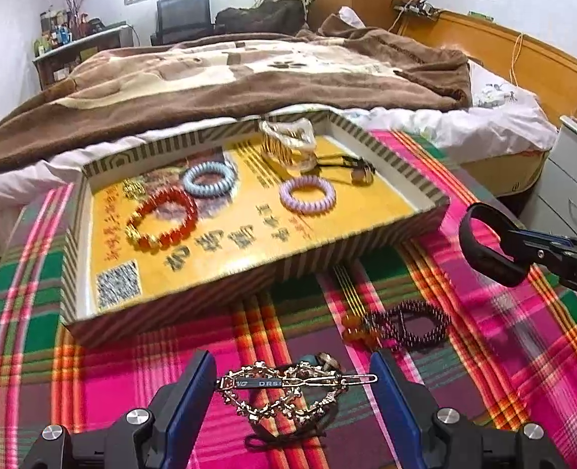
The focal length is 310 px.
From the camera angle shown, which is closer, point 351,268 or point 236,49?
point 351,268

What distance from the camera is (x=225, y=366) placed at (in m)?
0.177

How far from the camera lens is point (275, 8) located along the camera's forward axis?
6.508 ft

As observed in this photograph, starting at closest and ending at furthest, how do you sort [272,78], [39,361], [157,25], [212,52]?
[39,361], [272,78], [212,52], [157,25]

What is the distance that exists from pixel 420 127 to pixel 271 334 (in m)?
0.655

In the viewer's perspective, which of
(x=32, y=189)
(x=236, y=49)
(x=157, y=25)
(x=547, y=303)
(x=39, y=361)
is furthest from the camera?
(x=157, y=25)

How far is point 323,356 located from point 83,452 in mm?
140

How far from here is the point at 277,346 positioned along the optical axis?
18.9 centimetres

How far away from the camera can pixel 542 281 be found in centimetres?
23.6

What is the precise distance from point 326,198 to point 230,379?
203 mm

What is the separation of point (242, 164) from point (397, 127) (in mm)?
438

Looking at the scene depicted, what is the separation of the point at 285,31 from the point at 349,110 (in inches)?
74.97

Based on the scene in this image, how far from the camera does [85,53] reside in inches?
67.25

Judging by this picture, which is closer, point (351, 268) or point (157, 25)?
point (351, 268)

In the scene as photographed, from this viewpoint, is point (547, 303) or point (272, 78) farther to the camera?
point (272, 78)

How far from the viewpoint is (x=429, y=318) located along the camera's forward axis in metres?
0.205

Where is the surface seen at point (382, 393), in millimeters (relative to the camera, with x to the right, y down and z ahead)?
(33, 55, 95)

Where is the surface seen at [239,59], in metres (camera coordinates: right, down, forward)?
(-0.189, -0.684, 1.058)

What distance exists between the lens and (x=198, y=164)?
0.348 m

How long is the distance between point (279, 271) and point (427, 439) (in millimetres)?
155

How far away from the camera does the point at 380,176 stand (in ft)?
1.116

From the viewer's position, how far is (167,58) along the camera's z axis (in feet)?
3.424

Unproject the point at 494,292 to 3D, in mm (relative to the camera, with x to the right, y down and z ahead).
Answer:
(180, 45, 225)
